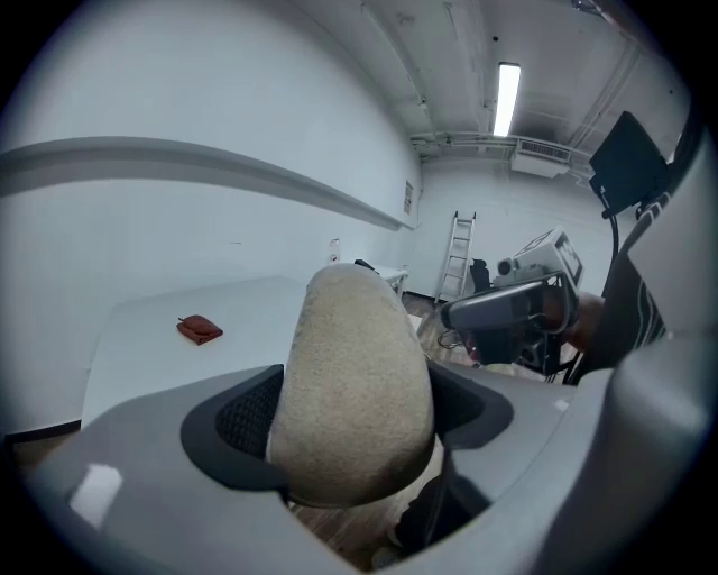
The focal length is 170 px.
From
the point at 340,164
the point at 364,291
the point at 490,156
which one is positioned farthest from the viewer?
the point at 490,156

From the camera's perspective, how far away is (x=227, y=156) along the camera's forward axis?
61.1 cm

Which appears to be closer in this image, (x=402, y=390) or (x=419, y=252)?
(x=402, y=390)

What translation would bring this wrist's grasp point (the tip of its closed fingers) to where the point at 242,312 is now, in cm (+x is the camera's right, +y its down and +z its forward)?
(-44.0, 4.4, 44.6)

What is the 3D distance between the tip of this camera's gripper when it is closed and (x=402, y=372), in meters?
0.046

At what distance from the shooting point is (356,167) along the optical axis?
142.0 cm

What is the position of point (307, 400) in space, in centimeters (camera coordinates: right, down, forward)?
(-2.1, 4.7, 6.0)

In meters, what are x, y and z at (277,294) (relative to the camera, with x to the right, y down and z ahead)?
(-0.398, 0.040, 0.783)

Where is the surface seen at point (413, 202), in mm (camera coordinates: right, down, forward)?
(1028, -1586, 2928)

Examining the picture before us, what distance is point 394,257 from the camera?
2964mm

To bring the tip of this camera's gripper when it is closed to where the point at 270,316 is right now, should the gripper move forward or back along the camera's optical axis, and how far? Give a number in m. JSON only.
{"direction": "forward", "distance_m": 0.460}

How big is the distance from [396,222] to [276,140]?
2204 millimetres

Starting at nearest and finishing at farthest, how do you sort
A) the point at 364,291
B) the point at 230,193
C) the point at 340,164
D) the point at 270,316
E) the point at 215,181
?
the point at 364,291 < the point at 270,316 < the point at 215,181 < the point at 230,193 < the point at 340,164

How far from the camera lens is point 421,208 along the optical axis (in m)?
3.214

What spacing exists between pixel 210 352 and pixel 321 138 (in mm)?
1455

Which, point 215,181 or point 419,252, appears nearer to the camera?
point 215,181

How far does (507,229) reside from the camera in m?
2.440

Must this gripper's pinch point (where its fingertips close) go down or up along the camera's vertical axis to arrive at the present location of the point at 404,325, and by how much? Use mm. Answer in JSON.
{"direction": "up", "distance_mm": 32}

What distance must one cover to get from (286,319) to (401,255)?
2902 mm

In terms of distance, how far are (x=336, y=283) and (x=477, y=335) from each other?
5.54 inches

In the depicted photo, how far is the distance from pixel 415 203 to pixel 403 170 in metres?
0.867

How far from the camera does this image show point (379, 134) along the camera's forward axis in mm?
1598

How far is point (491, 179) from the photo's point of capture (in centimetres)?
240.3

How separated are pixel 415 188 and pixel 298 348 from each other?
3588mm

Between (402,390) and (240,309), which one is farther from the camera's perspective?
(240,309)

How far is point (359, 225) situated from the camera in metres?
1.881

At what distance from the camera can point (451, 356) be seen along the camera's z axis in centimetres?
165.2
